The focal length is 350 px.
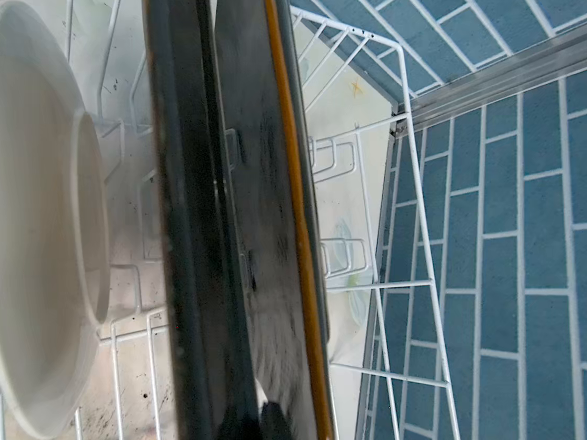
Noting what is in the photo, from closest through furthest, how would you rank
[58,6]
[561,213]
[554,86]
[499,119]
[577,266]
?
[58,6] < [577,266] < [561,213] < [554,86] < [499,119]

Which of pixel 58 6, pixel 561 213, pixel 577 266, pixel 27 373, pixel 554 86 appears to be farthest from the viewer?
pixel 554 86

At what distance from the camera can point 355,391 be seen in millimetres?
423

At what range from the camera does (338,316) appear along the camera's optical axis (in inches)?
16.55

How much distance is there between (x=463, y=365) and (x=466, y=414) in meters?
0.047

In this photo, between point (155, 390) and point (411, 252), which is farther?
point (411, 252)

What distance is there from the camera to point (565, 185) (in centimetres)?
43.8

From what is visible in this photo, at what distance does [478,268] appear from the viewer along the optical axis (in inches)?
18.43

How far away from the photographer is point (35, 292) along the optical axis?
0.337 feet

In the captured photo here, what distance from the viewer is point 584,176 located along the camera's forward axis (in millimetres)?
429

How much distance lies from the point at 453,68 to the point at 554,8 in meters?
0.113

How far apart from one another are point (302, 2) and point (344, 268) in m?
0.312

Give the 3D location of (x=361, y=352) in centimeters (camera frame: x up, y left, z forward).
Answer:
(-14.6, -7.5, 44.0)

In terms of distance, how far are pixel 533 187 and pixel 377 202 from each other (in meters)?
0.166

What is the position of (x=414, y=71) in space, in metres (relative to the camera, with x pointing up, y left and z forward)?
(0.197, -0.166, 0.540)

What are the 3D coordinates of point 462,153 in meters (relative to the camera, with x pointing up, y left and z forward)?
(0.085, -0.226, 0.538)

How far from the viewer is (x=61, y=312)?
0.392 ft

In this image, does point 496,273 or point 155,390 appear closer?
point 155,390

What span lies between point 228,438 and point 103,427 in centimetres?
23.9

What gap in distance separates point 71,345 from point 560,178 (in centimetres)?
49.6

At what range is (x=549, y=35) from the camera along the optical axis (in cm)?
46.8

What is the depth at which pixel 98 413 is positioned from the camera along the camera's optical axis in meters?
0.237

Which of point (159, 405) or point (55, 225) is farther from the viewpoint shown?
point (159, 405)
